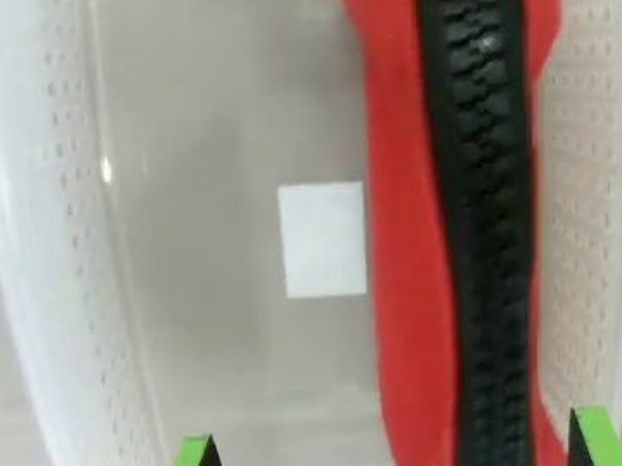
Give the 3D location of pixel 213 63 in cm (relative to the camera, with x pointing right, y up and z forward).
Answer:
(-4.0, 7.0, 25.0)

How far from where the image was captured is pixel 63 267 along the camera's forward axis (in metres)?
0.23

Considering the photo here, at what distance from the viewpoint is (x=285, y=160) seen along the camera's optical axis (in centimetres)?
26.0

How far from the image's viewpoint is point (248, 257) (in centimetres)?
27.1

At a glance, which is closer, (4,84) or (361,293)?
(4,84)

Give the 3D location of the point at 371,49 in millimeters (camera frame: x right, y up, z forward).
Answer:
(17, 54, 178)

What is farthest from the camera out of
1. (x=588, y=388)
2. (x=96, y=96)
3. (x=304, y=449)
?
(x=304, y=449)

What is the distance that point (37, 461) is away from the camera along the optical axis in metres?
0.30

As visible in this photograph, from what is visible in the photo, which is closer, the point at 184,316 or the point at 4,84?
the point at 4,84

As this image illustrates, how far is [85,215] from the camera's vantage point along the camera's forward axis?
244mm

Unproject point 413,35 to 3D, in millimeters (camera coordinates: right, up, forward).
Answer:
(27, 52, 159)

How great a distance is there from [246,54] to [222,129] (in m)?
0.03

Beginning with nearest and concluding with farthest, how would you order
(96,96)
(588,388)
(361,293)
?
(588,388) < (96,96) < (361,293)

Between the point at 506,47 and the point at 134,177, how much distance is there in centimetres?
16.9

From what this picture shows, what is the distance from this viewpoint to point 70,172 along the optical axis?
0.768ft

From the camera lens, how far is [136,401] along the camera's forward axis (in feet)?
0.91

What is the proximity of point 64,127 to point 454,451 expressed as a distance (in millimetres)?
184

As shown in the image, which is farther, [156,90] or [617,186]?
[156,90]

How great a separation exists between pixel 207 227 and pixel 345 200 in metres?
0.06

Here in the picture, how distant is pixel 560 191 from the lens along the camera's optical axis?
24.2 cm

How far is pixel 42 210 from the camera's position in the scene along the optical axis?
0.22 m

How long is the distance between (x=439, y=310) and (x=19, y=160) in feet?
0.49

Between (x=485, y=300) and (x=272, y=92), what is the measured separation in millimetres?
132
